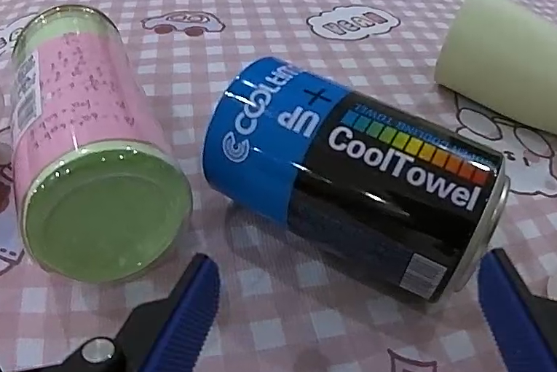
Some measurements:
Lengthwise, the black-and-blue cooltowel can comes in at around 11 centimeters.
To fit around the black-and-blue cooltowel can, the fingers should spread 6 centimeters.
